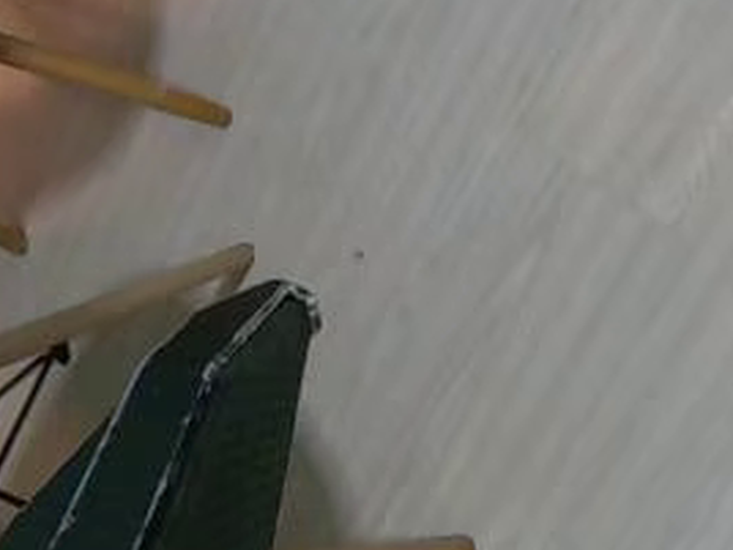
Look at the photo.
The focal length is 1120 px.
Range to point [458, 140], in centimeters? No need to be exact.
91 cm
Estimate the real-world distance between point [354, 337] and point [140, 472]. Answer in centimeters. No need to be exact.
90 cm
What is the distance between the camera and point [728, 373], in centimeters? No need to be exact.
73 cm
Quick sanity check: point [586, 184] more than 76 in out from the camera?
no
